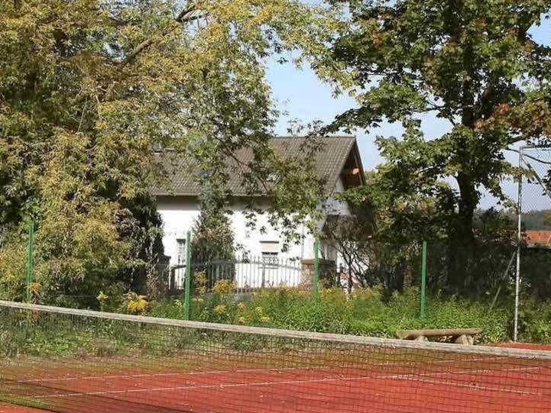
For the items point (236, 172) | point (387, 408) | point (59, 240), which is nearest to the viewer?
point (387, 408)

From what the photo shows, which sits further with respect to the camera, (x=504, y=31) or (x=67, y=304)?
(x=504, y=31)

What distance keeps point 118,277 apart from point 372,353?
5093 mm

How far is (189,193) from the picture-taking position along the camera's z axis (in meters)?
46.7

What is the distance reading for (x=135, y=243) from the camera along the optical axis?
2165 cm

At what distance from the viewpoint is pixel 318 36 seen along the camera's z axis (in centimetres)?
2145

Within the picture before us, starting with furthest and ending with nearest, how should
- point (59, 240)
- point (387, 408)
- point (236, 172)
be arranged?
point (236, 172), point (59, 240), point (387, 408)

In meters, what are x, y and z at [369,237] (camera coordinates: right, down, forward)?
(2.26, 0.76, 27.68)

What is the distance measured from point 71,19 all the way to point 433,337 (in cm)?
942

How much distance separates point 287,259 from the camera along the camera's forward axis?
24412mm

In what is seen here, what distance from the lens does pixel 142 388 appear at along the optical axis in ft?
49.9

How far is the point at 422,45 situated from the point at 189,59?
8.20 m

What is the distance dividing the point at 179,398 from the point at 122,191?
6971mm

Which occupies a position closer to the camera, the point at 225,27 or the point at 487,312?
the point at 225,27

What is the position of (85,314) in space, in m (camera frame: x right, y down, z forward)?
(-2.07, 1.19, 11.87)

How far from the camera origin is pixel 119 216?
2124 cm

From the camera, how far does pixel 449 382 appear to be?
1729 cm

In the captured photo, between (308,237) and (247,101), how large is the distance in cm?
393

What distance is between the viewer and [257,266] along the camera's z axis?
2374cm

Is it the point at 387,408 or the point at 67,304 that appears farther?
the point at 67,304

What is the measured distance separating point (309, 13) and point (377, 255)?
7863 mm

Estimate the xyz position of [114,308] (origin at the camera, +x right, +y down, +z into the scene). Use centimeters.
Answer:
(-308, 197, 2090)

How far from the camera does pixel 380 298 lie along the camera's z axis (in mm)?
26410
